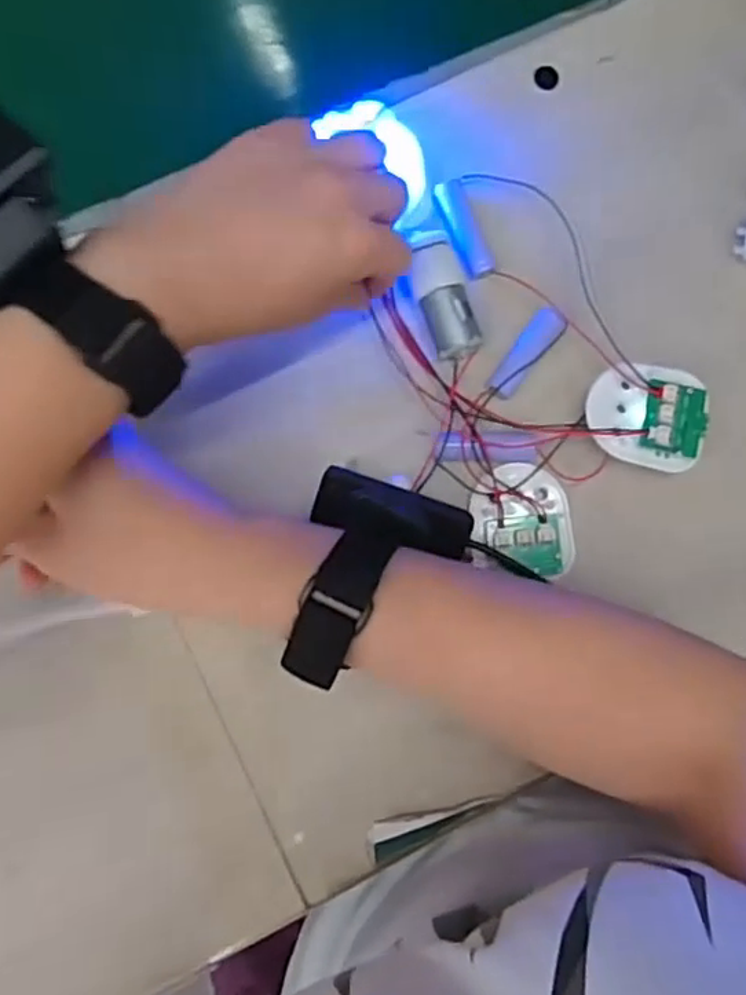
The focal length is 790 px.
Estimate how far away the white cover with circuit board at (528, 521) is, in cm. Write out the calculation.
Opposite edges: (532, 464), (533, 572)
Physical size ≈ 5.2 cm
Size in pixels = √((533 − 532)² + (572 − 464)²) = 108 px
Depth = focal length × physical size / size in pixels = 790 × 5.2 / 108 = 38.0 cm
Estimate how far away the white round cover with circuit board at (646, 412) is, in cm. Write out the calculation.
Opposite edges: (583, 418), (708, 418)
Physical size ≈ 6.1 cm
Size in pixels = 708 − 583 = 125 px
Depth = focal length × physical size / size in pixels = 790 × 6.1 / 125 = 38.6 cm
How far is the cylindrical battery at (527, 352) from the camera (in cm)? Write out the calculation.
Opposite edges: (558, 310), (493, 394)
Physical size ≈ 5.2 cm
Size in pixels = √((558 − 493)² + (394 − 310)²) = 106 px
Depth = focal length × physical size / size in pixels = 790 × 5.2 / 106 = 38.8 cm
